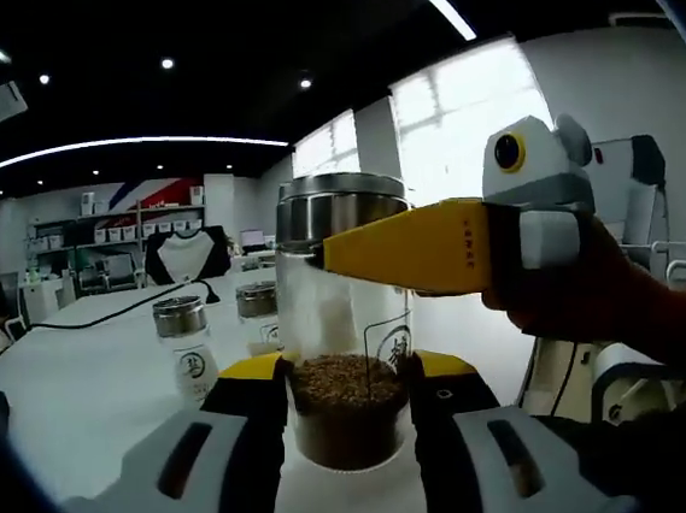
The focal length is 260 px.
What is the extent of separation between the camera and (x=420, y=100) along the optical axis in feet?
7.622

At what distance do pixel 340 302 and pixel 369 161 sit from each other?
10.366 ft

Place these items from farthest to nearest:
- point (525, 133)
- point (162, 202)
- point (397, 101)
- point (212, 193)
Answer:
1. point (212, 193)
2. point (162, 202)
3. point (397, 101)
4. point (525, 133)

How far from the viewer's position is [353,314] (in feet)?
0.277

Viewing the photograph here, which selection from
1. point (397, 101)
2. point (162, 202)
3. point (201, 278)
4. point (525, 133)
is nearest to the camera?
point (525, 133)

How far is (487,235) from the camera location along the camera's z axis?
6.1 cm

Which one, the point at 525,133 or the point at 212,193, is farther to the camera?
the point at 212,193

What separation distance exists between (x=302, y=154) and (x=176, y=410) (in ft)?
14.741

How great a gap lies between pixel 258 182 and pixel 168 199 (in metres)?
2.097

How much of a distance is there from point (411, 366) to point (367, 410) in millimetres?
27

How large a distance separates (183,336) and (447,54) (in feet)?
9.884

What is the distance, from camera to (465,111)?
1.963 m

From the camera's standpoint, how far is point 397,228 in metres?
0.061

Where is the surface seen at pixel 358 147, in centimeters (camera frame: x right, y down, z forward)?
(20.0, -142.6, 310.7)

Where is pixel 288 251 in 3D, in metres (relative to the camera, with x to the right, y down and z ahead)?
(-0.020, -0.002, 0.090)

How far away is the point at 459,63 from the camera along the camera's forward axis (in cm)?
183.9

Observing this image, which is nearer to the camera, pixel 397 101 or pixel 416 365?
pixel 416 365

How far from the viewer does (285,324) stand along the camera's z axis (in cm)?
9.5

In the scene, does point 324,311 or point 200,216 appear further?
point 200,216

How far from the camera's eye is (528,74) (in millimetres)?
1349

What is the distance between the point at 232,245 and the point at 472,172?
280.7cm

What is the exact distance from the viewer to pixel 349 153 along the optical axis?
3302mm

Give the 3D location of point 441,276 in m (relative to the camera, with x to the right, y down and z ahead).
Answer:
(0.025, 0.005, 0.061)
